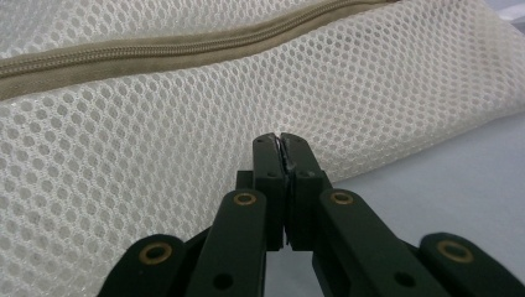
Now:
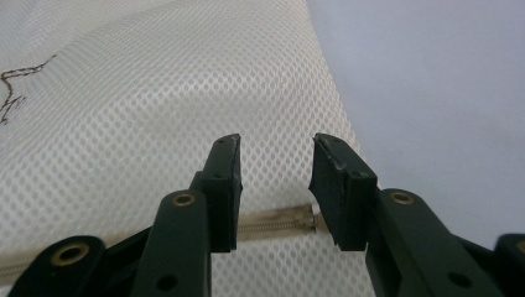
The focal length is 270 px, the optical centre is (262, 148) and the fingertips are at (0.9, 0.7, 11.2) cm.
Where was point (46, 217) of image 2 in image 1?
[54, 43]
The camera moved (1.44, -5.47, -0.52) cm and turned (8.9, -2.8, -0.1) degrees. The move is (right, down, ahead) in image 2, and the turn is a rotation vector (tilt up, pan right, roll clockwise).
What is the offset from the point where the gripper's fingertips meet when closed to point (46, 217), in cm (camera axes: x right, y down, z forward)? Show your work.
Match in image 1: (54, 43)
Lens distortion: small
Without the rotation = (54, 43) rotated by (-8.9, 2.8, 0.1) degrees = (83, 91)
Shift in y = 91 − 217 = -126 px
Pixels from centre = 91 − 148 = -57 px
Depth = (focal length × move down − pixels from centre × move ahead) / shift = (270 × (-5.47) − (-57) × (-0.52)) / (-126) = (-1476.9 − 29.64) / (-126) = -1506.54 / (-126) = 12.0 cm
Right of the camera = (x − centre x) × depth / focal length = (46 − 262) × 12.0 / 270 = -9.6 cm
Down from the camera = (y − centre y) × depth / focal length = (217 − 148) × 12.0 / 270 = 3.1 cm
From the fingertips = (right, down, depth) − fingertips = (-9.6, 3.1, 12.0) − (0.9, 0.7, 11.2) = (-10.5, 2.4, 0.8) cm
Between the fingers? no
